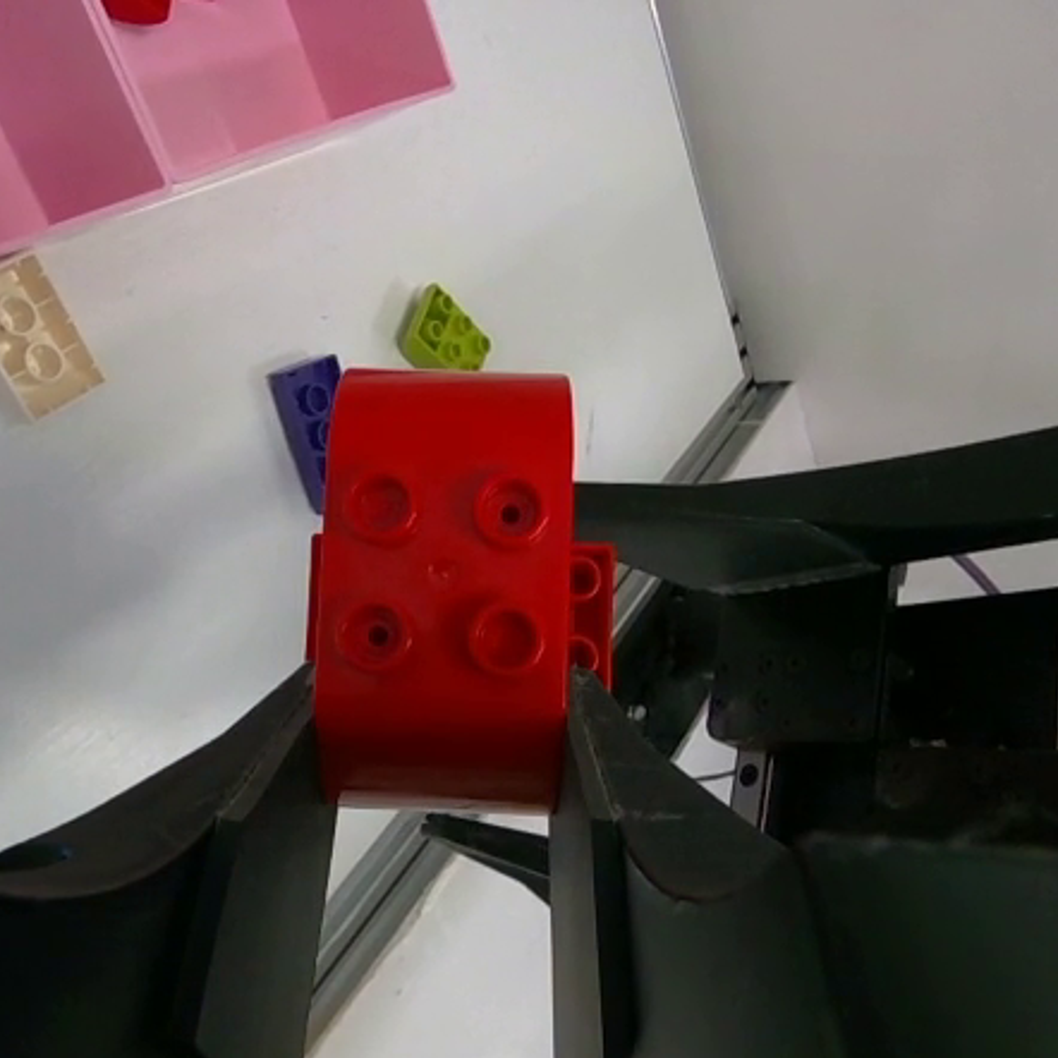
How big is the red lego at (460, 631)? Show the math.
Physical size ≈ 5.8 cm
Edges: (454, 804), (469, 376)
Apparent size = √((469 − 454)² + (804 − 376)²) = 428 px
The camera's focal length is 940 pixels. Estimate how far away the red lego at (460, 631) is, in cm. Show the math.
Distance from the camera = focal length × physical size ÷ apparent size = 940 × 5.8 ÷ 428 = 12.7 cm
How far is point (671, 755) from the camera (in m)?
0.670
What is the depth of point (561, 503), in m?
0.121
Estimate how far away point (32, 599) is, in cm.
32.2
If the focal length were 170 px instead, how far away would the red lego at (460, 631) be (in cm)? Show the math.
Distance from the camera = focal length × physical size ÷ apparent size = 170 × 5.8 ÷ 428 = 2.3 cm
